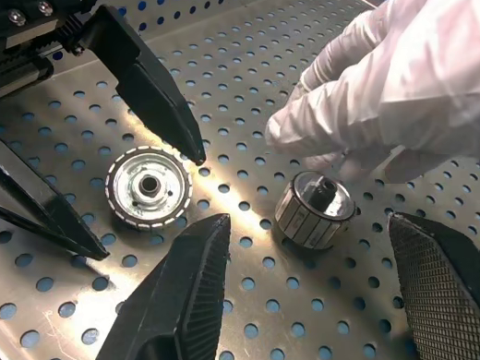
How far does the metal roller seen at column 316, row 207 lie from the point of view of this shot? Relative to the camera, the metal roller seen at column 316, row 207 sits at a depth of 180 millimetres.
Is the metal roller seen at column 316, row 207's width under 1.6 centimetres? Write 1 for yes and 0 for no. 0
